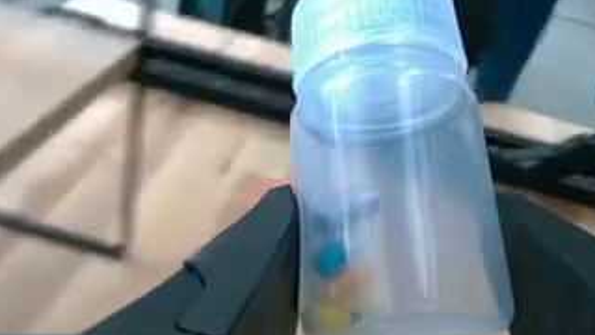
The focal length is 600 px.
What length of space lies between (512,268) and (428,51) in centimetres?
4.1

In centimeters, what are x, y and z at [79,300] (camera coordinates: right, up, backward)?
(-12.3, -7.4, -36.1)

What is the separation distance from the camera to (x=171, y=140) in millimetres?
515

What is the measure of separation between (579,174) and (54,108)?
47.0cm

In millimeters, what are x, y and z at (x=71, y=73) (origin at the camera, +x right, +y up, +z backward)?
(-101, 43, -279)

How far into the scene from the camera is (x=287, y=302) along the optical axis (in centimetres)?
9.2

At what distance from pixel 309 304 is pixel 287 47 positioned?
618 mm

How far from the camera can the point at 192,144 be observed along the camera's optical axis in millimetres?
515

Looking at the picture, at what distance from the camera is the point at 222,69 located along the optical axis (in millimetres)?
602

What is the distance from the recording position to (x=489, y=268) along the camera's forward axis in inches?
3.75

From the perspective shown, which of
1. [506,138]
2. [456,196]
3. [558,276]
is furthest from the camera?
[506,138]

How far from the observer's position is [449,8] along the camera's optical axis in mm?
119

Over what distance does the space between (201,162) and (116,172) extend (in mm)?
65

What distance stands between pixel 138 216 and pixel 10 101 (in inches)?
7.38

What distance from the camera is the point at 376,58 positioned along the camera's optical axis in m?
0.107

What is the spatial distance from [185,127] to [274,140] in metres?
0.078

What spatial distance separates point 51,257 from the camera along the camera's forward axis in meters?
0.384

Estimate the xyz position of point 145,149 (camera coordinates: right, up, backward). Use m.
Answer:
(-0.120, 0.015, -0.496)

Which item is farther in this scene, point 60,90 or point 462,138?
point 60,90

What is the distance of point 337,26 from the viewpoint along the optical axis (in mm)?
113

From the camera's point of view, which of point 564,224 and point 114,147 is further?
point 114,147

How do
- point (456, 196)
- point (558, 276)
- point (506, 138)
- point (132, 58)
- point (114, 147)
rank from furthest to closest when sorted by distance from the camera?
point (506, 138) > point (114, 147) > point (132, 58) > point (456, 196) > point (558, 276)

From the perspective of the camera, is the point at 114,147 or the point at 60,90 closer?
the point at 60,90
